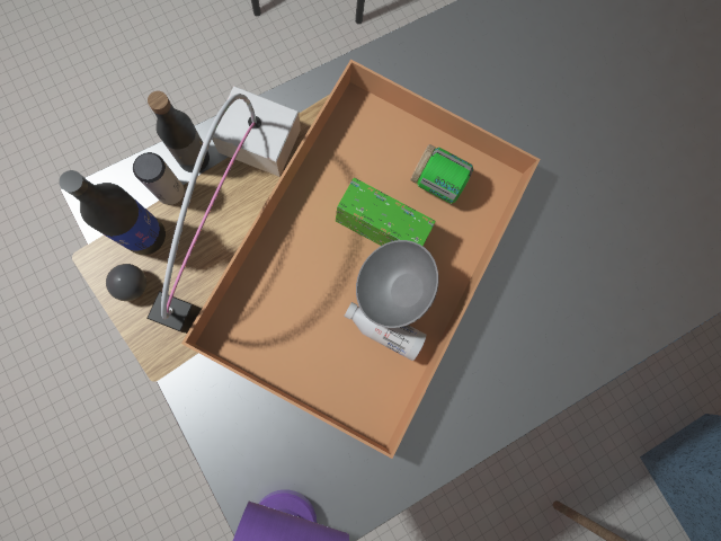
Query: Camera distance of the jar near (442, 174)?
Result: 38.7 inches or so.
Query: Camera-to-can near (158, 178) range?
Result: Estimated at 35.3 inches.
Query: Quick check: how far is the can near (158, 178) from the bowl near (397, 284)?
Result: I'd say 17.5 inches.
Query: Distance of the box near (381, 215) relative to the jar near (442, 174)?
Result: Roughly 5.5 inches in a straight line.
Query: Point (89, 170) further away than point (176, 166)? (Y/N)
Result: Y.
